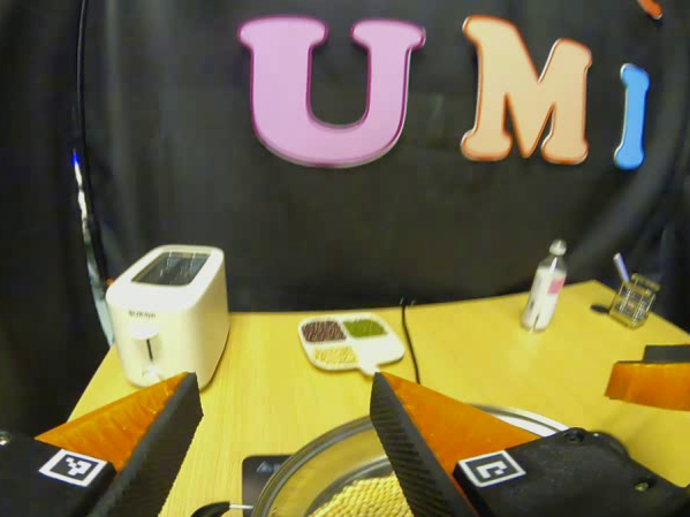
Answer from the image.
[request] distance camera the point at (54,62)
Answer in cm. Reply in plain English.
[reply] As far as I can tell, the point at (54,62) is 41.0 centimeters from the camera.
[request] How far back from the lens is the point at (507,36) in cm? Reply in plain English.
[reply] The photo places the point at (507,36) at a depth of 53.0 centimeters.
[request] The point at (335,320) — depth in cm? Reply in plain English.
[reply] The point at (335,320) appears at a camera distance of 61.6 centimeters.
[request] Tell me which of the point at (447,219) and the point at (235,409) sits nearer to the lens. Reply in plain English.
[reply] In the depth comparison of the point at (447,219) and the point at (235,409), the closer one is the point at (235,409).
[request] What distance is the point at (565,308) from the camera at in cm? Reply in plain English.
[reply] Measured from the camera, the point at (565,308) is 68.3 centimeters away.
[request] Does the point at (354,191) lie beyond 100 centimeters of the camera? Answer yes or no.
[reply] No
